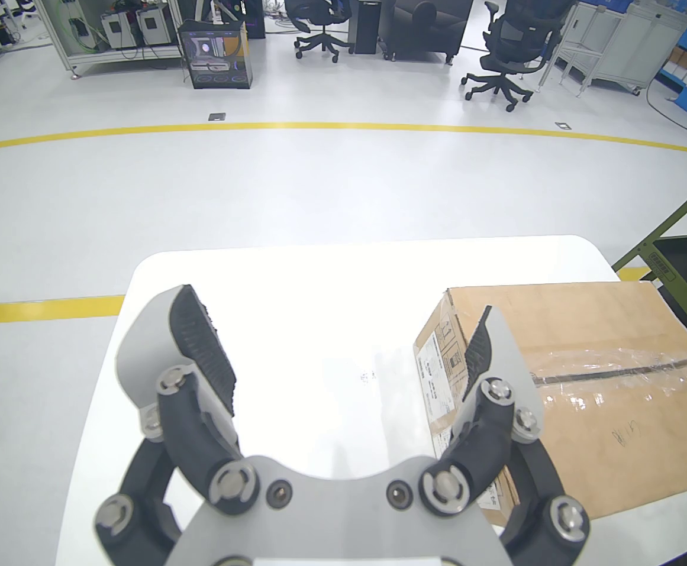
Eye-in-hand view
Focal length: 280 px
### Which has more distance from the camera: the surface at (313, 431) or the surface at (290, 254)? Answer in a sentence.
Between the surface at (290, 254) and the surface at (313, 431), the more distant from the lens is the surface at (290, 254).

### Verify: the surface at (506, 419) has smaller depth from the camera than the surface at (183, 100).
Yes.

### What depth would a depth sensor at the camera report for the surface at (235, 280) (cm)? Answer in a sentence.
The surface at (235, 280) lies at roughly 52.7cm from the camera.

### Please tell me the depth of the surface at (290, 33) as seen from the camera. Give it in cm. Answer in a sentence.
The surface at (290, 33) has a depth from the camera of 347.1cm.

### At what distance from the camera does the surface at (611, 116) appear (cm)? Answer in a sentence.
The distance between the camera and the surface at (611, 116) comes out to 282.8cm.

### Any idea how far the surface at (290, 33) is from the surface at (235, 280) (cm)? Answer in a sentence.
The distance of the surface at (290, 33) from the surface at (235, 280) is about 430.4cm.

